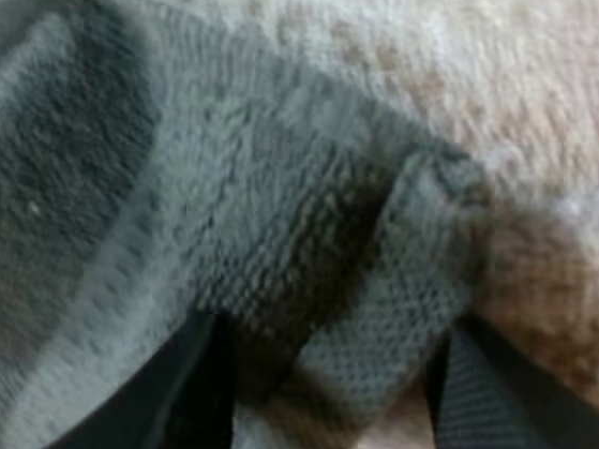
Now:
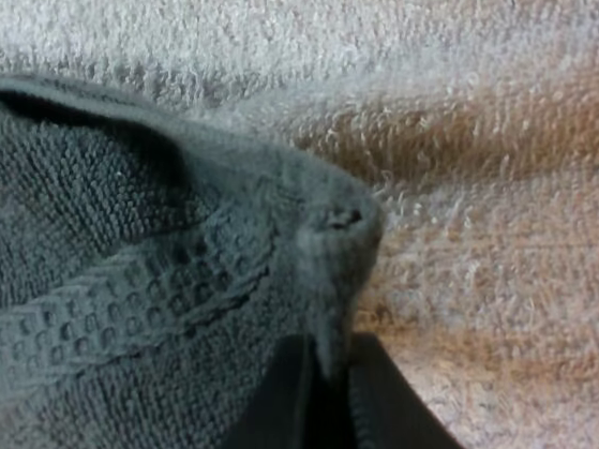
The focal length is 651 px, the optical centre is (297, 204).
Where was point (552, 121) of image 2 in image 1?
out of view
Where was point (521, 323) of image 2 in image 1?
out of view
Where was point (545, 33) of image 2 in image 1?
out of view
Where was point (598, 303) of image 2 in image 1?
out of view
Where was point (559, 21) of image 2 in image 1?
out of view
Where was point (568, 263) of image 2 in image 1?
out of view
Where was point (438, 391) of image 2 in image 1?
out of view
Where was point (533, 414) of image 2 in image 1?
out of view
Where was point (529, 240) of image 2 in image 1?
out of view
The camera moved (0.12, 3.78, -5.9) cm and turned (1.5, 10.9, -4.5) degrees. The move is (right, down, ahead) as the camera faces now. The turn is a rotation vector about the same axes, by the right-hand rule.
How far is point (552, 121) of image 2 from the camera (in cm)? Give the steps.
Same point in image 1: out of view, so can't triangulate
Depth by eye ≈ 16.5 cm
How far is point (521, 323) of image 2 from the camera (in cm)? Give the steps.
Same point in image 1: out of view, so can't triangulate
Depth by eye ≈ 17.0 cm
